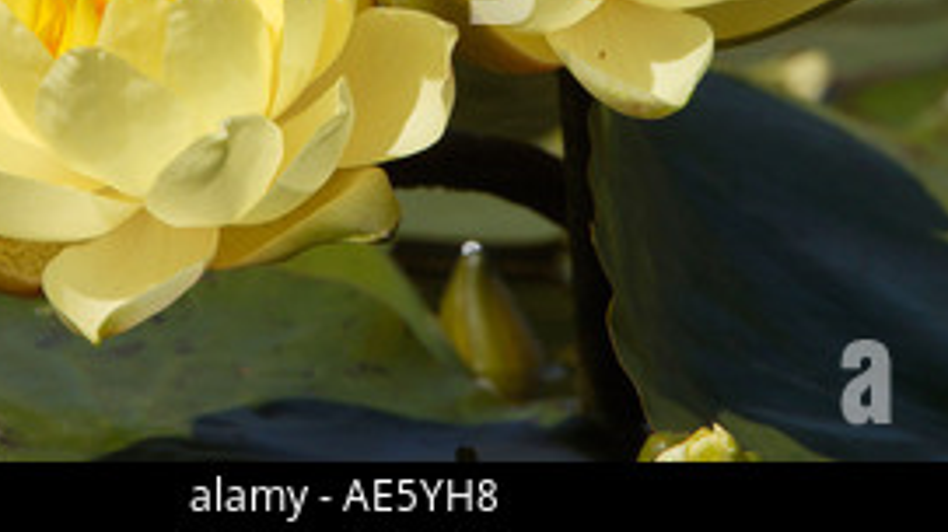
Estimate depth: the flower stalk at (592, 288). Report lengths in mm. 547
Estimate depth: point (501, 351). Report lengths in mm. 629
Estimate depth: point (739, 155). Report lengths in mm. 586
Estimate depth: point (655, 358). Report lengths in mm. 515
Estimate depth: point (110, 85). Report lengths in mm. 464
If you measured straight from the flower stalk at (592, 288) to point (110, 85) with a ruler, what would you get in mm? 122
